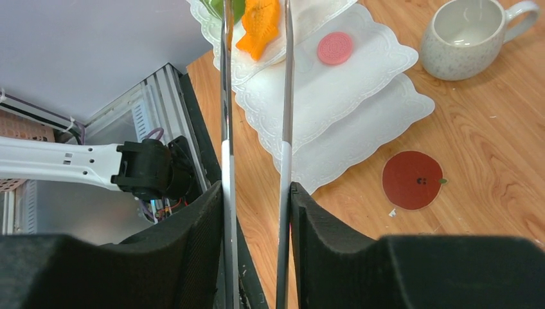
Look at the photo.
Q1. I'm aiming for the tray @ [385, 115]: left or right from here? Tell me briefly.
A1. Right, no doubt.

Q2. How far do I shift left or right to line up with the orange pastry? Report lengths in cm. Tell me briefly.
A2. It's 0.7 centimetres to the left.

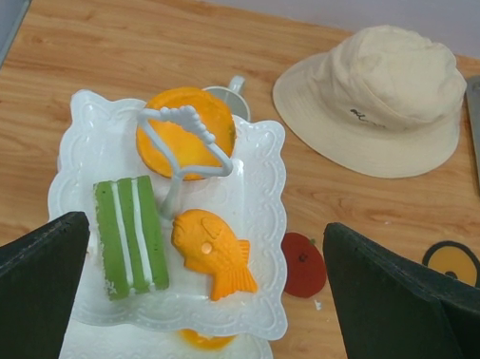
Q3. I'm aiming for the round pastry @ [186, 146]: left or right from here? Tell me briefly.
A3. Left, no doubt.

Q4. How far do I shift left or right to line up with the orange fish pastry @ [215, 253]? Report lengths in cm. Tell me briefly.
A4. It's 0.5 centimetres to the right.

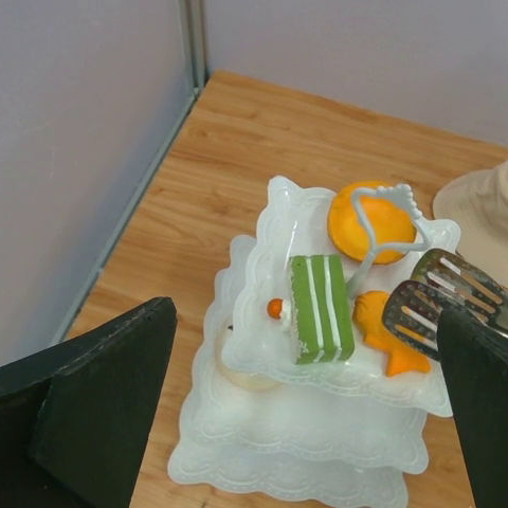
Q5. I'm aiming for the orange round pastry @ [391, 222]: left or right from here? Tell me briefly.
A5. Right, no doubt.

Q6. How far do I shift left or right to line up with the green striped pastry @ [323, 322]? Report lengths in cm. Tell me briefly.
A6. It's 0.9 centimetres to the right.

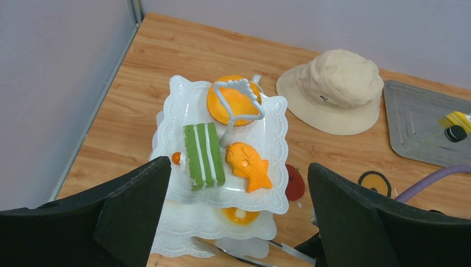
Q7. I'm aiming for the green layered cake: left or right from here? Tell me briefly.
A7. Left, no doubt.

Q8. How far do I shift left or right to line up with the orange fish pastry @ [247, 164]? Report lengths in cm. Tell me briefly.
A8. It's 0.8 centimetres to the right.

